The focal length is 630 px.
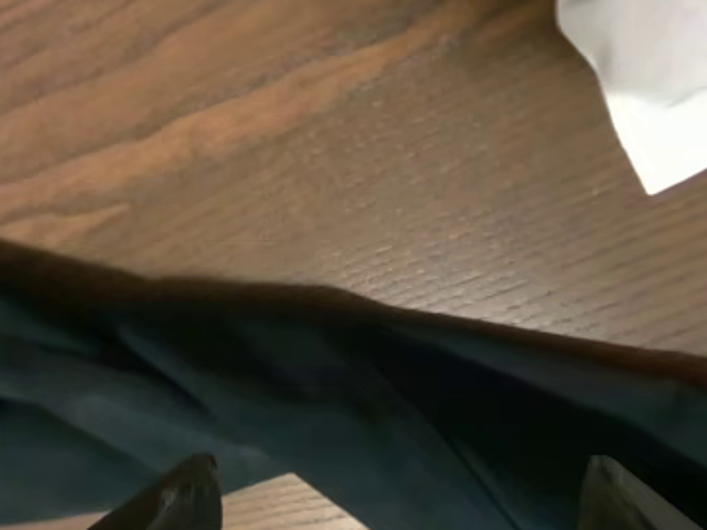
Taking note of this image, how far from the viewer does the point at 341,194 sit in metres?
0.213

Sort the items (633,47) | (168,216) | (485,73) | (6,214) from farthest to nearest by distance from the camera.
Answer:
(6,214), (168,216), (485,73), (633,47)

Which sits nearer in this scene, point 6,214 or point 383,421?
point 383,421

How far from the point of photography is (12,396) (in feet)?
0.852

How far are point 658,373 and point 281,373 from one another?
12.6 cm

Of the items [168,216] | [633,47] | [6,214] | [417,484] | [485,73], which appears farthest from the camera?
[6,214]

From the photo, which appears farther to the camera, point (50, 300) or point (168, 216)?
point (50, 300)

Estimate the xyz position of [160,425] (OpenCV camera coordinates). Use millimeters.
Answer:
(-72, 60, 239)

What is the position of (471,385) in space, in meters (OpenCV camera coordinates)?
(0.041, 0.041, 0.210)

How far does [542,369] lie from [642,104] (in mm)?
88

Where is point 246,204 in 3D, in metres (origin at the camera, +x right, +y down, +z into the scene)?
(-0.037, -0.021, 0.224)

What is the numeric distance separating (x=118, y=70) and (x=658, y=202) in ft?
0.618

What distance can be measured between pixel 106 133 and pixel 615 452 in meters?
0.210

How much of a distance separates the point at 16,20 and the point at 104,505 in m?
0.191

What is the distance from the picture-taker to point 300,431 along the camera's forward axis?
0.221 metres

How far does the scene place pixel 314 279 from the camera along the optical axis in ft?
0.727

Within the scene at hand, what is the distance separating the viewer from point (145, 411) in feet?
0.781

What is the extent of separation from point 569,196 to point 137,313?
0.163m

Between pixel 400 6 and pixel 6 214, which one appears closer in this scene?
pixel 400 6

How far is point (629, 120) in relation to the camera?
0.581ft

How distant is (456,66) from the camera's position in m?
0.193

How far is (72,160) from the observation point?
0.242m

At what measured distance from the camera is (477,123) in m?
0.195
